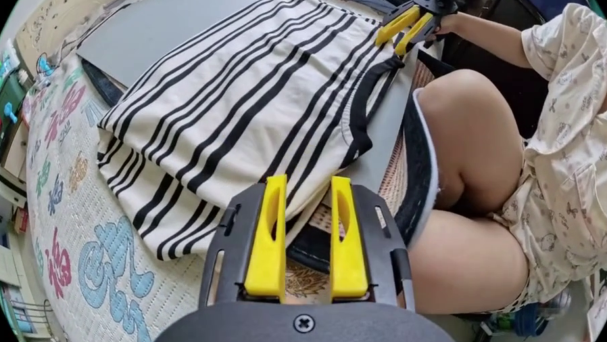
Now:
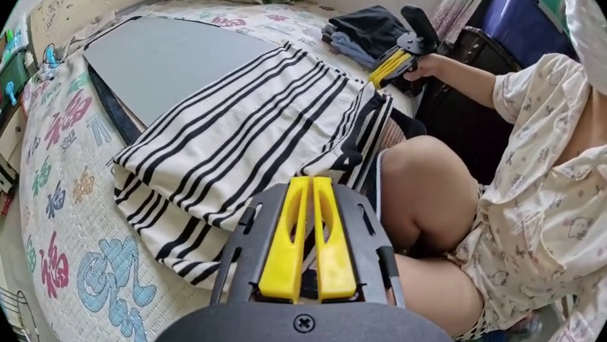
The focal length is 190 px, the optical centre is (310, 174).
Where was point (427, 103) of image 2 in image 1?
[449, 55]
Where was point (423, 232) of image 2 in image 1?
[468, 188]
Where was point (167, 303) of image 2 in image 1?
[167, 292]
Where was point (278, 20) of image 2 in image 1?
out of view
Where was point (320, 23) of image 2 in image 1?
out of view
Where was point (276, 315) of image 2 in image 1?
on the gripper
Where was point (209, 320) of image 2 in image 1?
on the gripper
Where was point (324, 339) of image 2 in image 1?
on the gripper
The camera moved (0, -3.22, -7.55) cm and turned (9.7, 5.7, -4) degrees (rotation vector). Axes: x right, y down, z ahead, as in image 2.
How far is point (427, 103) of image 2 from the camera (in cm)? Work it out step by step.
Match in image 1: (449, 55)
Lens distortion: too large to triangulate
Depth by eye: about 109.4 cm
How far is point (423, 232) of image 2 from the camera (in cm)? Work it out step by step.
Match in image 1: (468, 188)
Lens distortion: too large to triangulate
Depth by eye: about 35.6 cm
